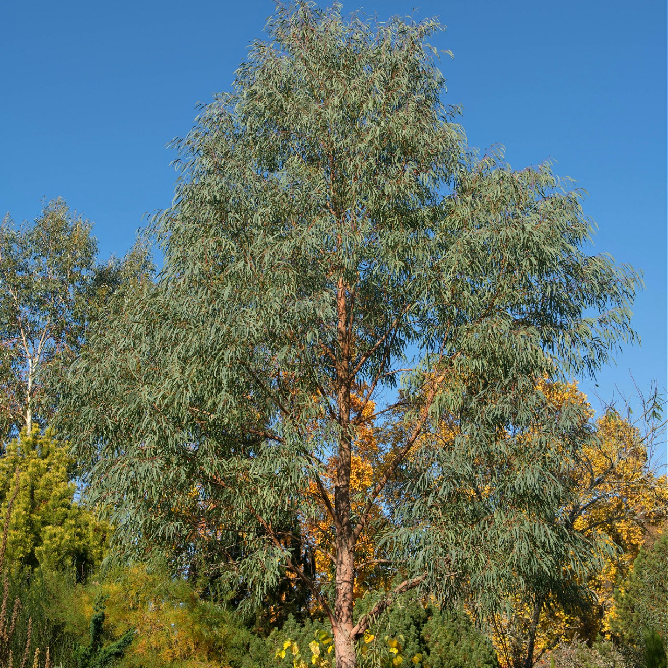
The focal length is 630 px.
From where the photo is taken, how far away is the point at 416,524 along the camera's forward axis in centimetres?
703

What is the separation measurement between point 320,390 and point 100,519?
3.26 meters

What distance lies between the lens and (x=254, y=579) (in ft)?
22.4

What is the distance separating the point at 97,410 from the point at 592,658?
344 inches

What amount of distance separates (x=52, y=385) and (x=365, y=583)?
6.95 m

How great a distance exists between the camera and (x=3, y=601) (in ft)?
8.38

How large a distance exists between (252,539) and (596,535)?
3.86 m

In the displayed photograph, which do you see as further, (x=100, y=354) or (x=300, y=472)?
(x=100, y=354)

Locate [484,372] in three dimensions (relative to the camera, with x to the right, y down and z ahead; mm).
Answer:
(1789, 464, 7477)

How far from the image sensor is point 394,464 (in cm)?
778

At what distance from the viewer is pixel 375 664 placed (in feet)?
25.4

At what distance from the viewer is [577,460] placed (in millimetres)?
7141

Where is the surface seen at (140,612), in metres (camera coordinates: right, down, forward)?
(-2.63, 3.79, 8.53)

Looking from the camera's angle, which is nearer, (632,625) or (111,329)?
(111,329)

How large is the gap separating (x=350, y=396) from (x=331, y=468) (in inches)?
133

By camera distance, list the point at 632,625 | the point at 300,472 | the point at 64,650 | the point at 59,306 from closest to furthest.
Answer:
the point at 300,472, the point at 64,650, the point at 632,625, the point at 59,306

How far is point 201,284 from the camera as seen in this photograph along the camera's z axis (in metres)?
7.43

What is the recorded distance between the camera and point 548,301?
7.73 metres

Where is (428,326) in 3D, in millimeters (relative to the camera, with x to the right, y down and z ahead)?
(1183, -95, 7875)

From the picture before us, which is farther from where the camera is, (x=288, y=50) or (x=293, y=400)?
(x=288, y=50)

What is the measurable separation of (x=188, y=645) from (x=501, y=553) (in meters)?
4.61

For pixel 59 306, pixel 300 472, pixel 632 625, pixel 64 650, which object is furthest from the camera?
pixel 59 306

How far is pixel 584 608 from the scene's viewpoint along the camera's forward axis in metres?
7.23
